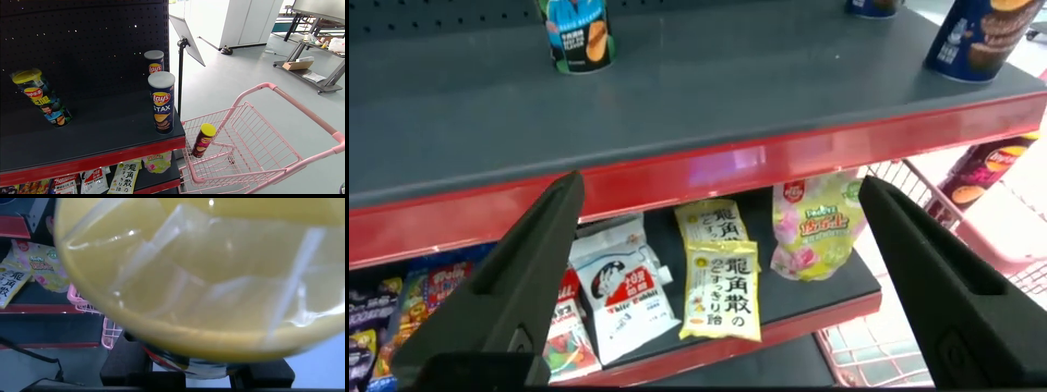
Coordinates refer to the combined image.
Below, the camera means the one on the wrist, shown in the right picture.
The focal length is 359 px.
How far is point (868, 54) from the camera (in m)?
0.388
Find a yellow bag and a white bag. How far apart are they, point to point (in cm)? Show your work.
Yellow bag: pixel (720, 276), depth ≈ 64.0 cm
White bag: pixel (616, 289), depth ≈ 60.4 cm
Difference across the image ≈ 17.8 cm
Depth difference = 64.0 - 60.4 = 3.6 cm
Distance = √(difference across the image² + depth difference²) = √(17.8² + 3.6²) = 18.2 cm
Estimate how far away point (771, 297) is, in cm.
64.6
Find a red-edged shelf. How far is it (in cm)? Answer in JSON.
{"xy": [730, 98], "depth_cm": 32.4}
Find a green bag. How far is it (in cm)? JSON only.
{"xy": [819, 227], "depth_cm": 59.6}
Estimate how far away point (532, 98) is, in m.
0.331
